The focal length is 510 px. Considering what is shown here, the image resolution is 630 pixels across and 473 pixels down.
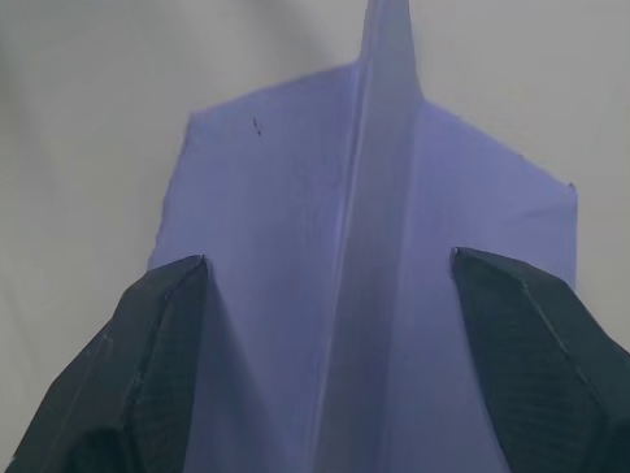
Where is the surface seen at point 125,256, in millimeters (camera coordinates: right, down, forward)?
(-43, 5, 113)

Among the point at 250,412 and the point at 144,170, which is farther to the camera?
the point at 144,170

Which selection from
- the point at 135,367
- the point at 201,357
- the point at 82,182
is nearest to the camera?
the point at 135,367

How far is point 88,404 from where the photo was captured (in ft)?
0.20

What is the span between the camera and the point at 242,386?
0.300 feet

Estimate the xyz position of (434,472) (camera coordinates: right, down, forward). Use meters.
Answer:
(0.021, 0.041, 0.091)

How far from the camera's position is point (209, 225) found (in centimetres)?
10.2

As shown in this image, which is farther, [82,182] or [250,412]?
[82,182]

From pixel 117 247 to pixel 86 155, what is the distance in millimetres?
27

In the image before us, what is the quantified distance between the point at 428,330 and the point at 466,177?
3.7 cm

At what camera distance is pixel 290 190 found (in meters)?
0.10

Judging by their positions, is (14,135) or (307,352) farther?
(14,135)

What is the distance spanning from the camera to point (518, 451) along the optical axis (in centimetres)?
7.6

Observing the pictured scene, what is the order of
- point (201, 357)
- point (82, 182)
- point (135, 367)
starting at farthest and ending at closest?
point (82, 182)
point (201, 357)
point (135, 367)

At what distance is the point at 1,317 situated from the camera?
10.7 centimetres

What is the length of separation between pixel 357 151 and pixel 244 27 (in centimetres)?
6.4

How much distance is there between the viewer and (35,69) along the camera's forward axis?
0.13 meters

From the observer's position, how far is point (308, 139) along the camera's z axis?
109 mm

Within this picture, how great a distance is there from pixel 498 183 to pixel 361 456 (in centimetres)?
6.5

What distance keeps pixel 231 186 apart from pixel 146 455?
0.185 feet

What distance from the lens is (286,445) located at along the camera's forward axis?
0.290 feet

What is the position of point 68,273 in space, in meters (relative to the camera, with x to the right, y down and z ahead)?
(-0.055, 0.008, 0.112)

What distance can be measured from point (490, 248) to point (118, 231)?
82mm
